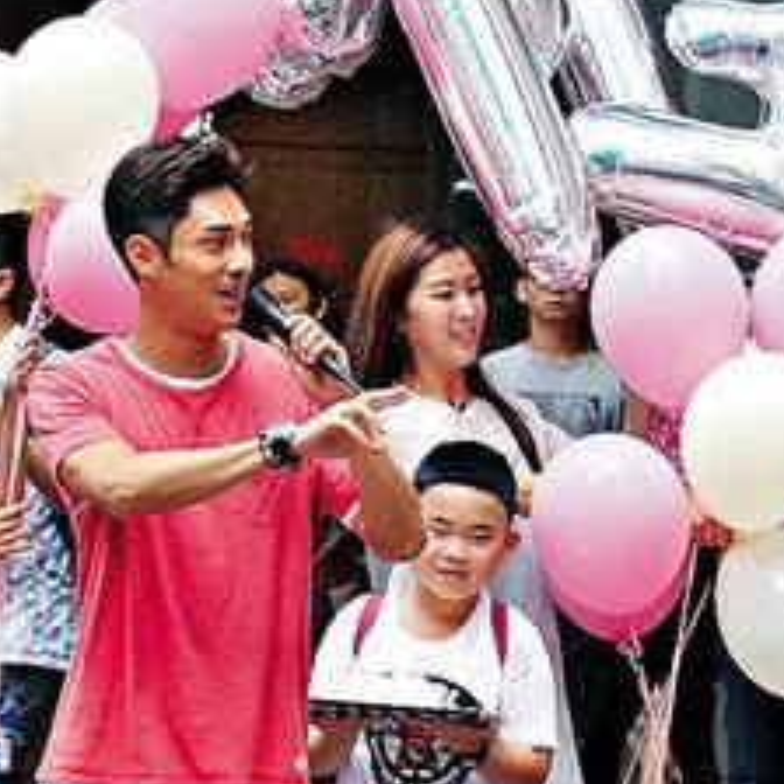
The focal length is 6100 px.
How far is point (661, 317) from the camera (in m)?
10.682
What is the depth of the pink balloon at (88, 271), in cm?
1132.1
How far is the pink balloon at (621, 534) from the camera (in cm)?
1099.0
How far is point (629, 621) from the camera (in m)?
11.403
